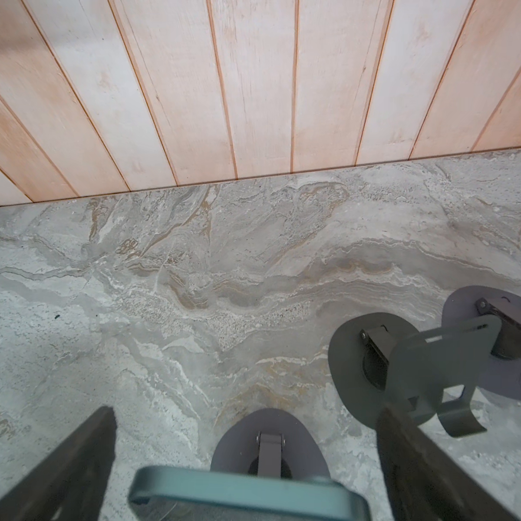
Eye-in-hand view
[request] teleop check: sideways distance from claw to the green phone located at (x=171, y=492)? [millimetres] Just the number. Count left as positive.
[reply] 22
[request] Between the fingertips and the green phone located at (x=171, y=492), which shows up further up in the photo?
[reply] the fingertips
